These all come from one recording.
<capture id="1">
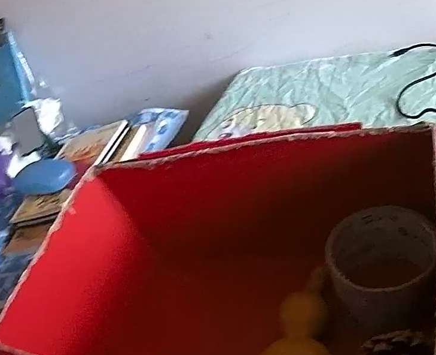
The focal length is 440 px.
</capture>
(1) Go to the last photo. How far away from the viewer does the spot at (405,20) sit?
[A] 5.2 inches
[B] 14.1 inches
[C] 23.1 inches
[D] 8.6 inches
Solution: [C] 23.1 inches
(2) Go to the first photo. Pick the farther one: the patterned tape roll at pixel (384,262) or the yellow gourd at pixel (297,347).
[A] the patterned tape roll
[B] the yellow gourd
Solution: [A] the patterned tape roll
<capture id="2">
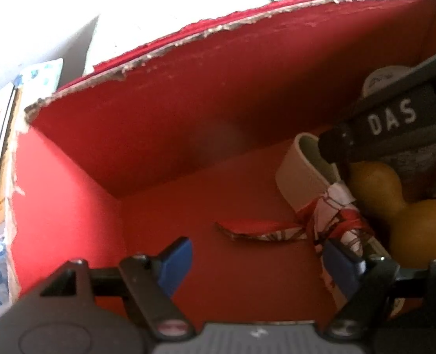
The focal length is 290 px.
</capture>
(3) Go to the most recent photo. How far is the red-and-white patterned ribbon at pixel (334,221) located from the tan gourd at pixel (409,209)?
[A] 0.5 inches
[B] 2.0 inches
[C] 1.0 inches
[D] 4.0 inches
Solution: [B] 2.0 inches
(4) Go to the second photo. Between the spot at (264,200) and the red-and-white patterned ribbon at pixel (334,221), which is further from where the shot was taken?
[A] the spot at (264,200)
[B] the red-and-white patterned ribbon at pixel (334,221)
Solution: [A] the spot at (264,200)
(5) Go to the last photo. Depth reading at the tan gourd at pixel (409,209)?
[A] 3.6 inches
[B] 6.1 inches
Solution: [B] 6.1 inches
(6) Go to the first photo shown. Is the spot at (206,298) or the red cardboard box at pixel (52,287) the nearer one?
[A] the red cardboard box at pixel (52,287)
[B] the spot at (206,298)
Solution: [A] the red cardboard box at pixel (52,287)
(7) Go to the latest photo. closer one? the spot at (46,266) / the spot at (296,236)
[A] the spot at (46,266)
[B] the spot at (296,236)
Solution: [A] the spot at (46,266)
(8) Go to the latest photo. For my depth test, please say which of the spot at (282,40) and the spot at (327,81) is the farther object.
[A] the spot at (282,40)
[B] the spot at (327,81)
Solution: [B] the spot at (327,81)
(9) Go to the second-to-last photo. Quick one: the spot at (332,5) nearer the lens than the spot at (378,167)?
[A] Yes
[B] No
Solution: [B] No
